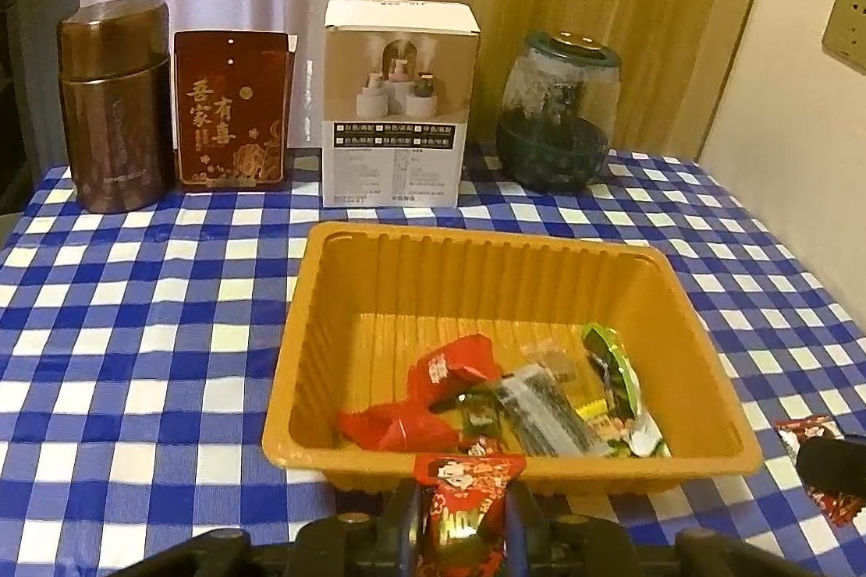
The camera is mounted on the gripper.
Which would a vertical shutter slit moving right-to-left across the frame expose last, the brown canister or the red snack packet @ (466, 362)? The brown canister.
Picture a shutter sliding up over the image from the bottom. Which gets covered first: the red snack packet @ (466, 362) or the brown canister? The red snack packet.
If a robot wrongly reported which side of the brown canister the red snack packet @ (466, 362) is on, what did it report, left or right? Left.
If each object's y is its pixel distance from the top edge of the image, which is farther from zero, the red snack packet @ (466, 362) or the brown canister? The red snack packet.
